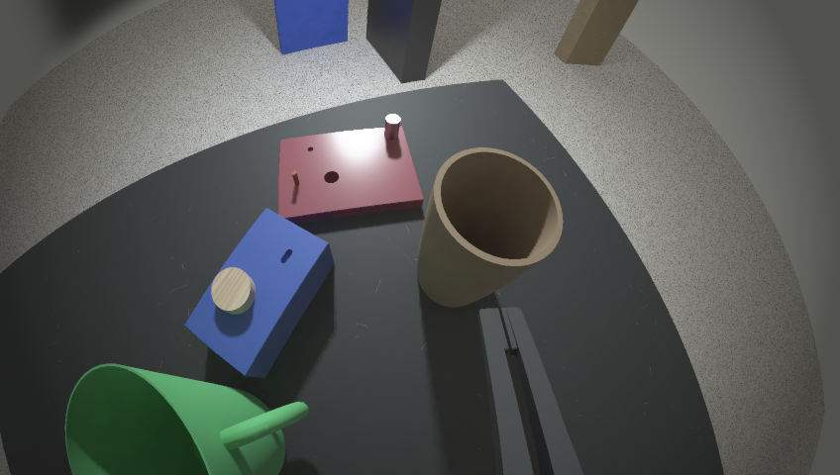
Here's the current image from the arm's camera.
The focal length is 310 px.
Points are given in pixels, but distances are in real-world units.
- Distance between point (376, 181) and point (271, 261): 0.12 m
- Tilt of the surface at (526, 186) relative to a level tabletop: 89 degrees
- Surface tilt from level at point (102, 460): 88 degrees
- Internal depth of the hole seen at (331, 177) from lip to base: 0.01 m
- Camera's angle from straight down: 28 degrees
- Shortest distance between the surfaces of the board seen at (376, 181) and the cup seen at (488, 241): 0.04 m
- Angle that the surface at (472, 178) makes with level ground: 88 degrees
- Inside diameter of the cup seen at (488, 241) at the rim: 0.07 m
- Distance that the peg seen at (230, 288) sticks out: 0.01 m
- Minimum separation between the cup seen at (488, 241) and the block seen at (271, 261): 0.06 m
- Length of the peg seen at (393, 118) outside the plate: 0.02 m
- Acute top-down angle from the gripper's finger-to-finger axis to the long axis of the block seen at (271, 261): 64 degrees
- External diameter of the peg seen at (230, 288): 0.03 m
